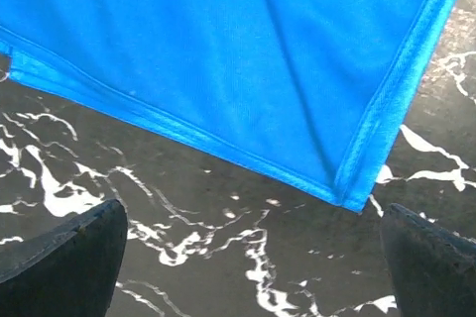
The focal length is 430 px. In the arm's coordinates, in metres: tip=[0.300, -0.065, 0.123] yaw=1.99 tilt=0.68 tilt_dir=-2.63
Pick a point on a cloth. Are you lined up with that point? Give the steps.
Cloth: pixel (239, 31)
Spot straight below the gripper: (268, 155)
Error right in the picture ≈ -0.017 m
Error up in the picture ≈ 0.071 m
Picture right, in the arm's axes = (cos(yaw), sin(yaw)) = (cos(1.99), sin(1.99)) = (-0.407, 0.913)
Picture up, in the arm's axes = (-sin(yaw), cos(yaw)) = (-0.913, -0.407)
Move = error right * picture right + error up * picture up = -0.017 * (-0.407, 0.913) + 0.071 * (-0.913, -0.407) = (-0.058, -0.044) m
New position = tip + move = (0.300, -0.065) + (-0.058, -0.044) = (0.242, -0.109) m
Distance to move = sqrt((-0.058)^2 + (-0.044)^2) = 0.073 m
Lined up (within 0.02 m)? 0.073 >= 0.02, so no
